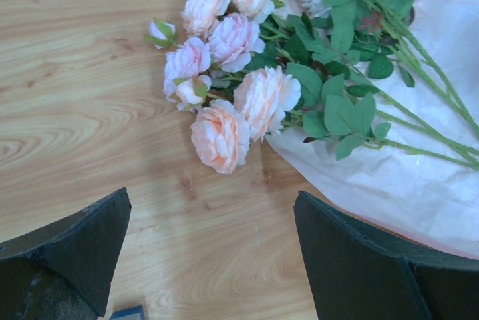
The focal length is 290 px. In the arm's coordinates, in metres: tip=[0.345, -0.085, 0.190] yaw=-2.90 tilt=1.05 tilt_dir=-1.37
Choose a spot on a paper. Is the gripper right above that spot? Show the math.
Paper: at (422, 196)
Spot straight below the gripper: (200, 201)
Offset right in the picture ≈ 0.273 m
Offset up in the picture ≈ 0.009 m
Picture right, in the arm's axes = (cos(yaw), sin(yaw)) = (cos(-2.90), sin(-2.90)) = (-0.971, -0.239)
Picture up, in the arm's axes = (-sin(yaw), cos(yaw)) = (0.239, -0.971)
Move = offset right · picture right + offset up · picture up = 0.273 · (-0.971, -0.239) + 0.009 · (0.239, -0.971) = (-0.263, -0.074) m
Goal = tip + move = (0.345, -0.085) + (-0.263, -0.074) = (0.082, -0.159) m
Distance to move = √((-0.263)² + (-0.074)²) = 0.273 m
Lined up (within 0.02 m)? 0.273 ≥ 0.02, so no
